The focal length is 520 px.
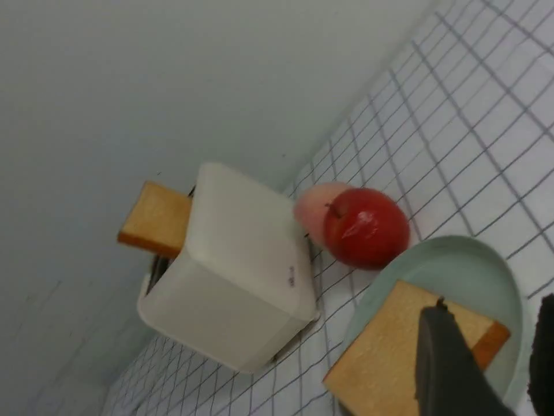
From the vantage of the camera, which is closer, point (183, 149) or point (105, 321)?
point (183, 149)

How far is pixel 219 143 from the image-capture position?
0.833 meters

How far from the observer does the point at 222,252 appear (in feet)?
1.740

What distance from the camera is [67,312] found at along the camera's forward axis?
1027mm

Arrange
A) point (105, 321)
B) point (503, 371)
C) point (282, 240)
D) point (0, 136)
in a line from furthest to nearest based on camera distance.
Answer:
1. point (105, 321)
2. point (0, 136)
3. point (282, 240)
4. point (503, 371)

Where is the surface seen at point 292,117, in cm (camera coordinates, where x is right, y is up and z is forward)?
(2.5, 14.0, 80.7)

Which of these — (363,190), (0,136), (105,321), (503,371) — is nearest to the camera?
(503,371)

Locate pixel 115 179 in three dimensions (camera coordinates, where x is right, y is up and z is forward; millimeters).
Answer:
(-265, 46, 865)

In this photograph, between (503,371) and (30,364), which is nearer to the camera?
(503,371)

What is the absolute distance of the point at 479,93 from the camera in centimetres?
51.1

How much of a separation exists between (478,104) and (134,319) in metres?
0.785

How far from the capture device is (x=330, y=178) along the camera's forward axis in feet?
2.489

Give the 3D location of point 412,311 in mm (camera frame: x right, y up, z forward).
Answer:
(102, -78, 391)

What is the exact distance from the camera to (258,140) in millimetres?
830

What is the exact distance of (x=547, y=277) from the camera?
338 millimetres

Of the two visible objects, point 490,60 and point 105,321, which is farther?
point 105,321

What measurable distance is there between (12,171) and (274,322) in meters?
0.547

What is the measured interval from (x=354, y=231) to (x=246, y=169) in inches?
16.52

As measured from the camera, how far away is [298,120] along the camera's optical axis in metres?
0.810

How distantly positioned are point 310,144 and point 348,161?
11.4 cm

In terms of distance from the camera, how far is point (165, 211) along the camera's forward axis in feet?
1.934

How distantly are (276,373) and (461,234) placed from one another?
27.6 cm

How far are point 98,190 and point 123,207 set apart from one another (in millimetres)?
49
